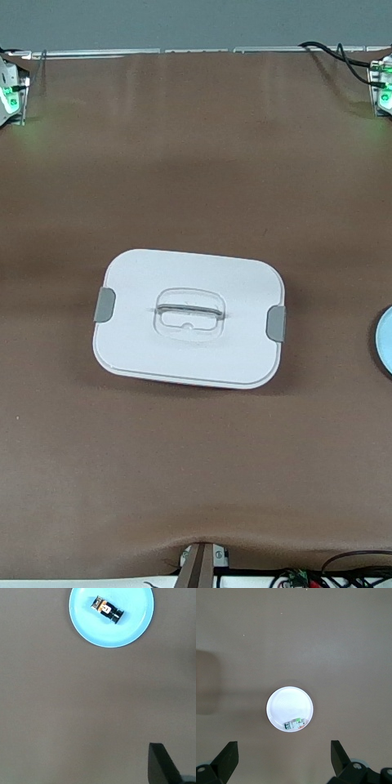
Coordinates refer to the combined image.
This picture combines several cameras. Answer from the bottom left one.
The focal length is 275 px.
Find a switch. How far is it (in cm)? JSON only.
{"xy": [108, 608], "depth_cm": 58.8}
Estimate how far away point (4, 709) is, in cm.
67.9
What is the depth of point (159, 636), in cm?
63.0
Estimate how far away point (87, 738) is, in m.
0.683
